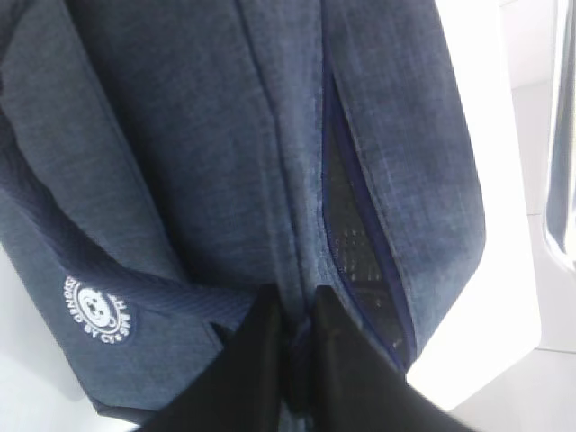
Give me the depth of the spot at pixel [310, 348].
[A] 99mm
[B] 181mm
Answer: [A] 99mm
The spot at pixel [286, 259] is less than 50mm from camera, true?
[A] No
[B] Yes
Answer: [A] No
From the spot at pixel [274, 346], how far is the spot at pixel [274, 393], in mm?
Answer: 19mm
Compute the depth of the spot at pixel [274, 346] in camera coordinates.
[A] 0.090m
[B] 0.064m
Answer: [A] 0.090m
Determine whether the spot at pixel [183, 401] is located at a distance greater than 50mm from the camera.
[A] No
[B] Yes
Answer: [B] Yes
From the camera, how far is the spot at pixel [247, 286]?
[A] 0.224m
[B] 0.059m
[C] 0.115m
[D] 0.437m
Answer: [C] 0.115m
